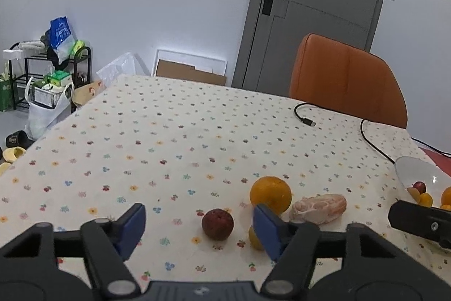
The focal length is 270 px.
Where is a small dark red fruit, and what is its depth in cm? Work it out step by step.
Pixel: (217, 222)
Opposite edges: (204, 216), (231, 232)
Span in pixels = √((231 - 204)² + (232 - 216)²) = 31 px
Physical span ≈ 2.5 cm
Depth = focal length · physical span / span in pixels = 270 · 2.5 / 31 = 21.8 cm
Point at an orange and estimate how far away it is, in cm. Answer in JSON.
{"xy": [271, 191], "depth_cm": 23.1}
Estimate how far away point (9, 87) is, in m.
1.627
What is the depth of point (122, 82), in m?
0.478
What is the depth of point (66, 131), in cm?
30.5
